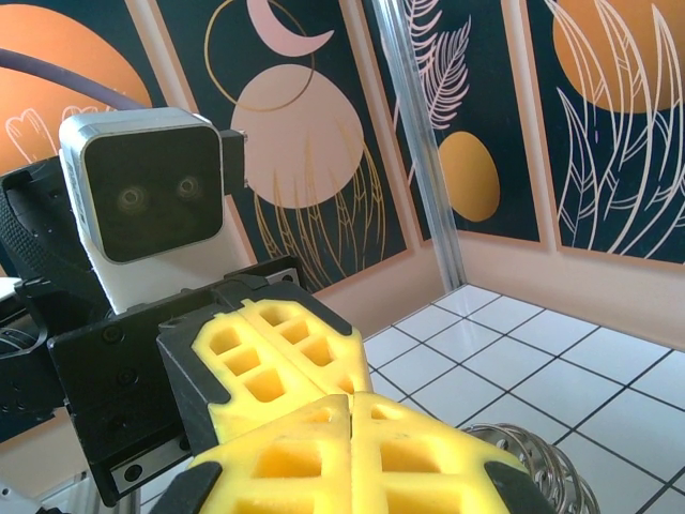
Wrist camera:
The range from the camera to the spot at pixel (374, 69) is 81 cm.
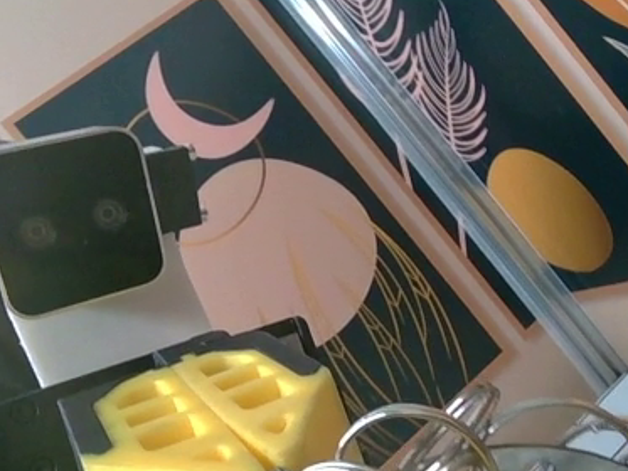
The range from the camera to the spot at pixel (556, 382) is 89 cm.
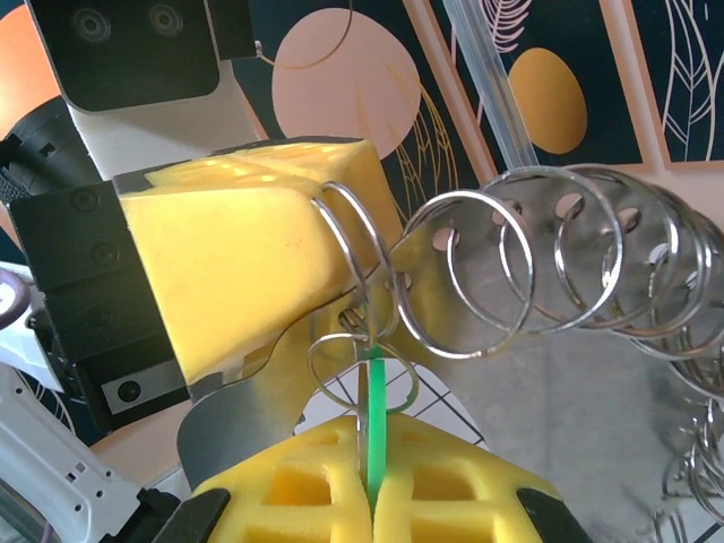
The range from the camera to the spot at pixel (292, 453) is 7 cm.
